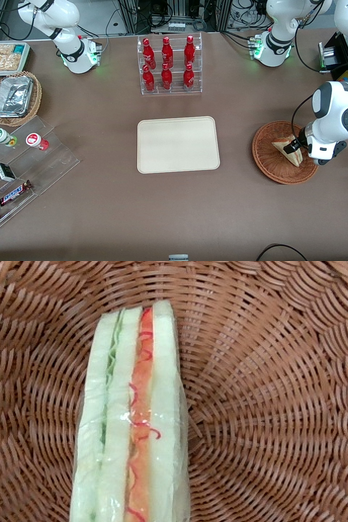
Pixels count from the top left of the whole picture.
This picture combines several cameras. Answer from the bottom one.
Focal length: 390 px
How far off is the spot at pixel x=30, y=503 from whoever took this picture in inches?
11.1

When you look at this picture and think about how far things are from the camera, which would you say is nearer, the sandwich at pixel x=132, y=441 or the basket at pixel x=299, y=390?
sandwich

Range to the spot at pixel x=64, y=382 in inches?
10.8

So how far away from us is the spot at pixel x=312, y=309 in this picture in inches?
9.4

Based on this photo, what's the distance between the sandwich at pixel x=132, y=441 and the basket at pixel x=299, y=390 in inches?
5.0

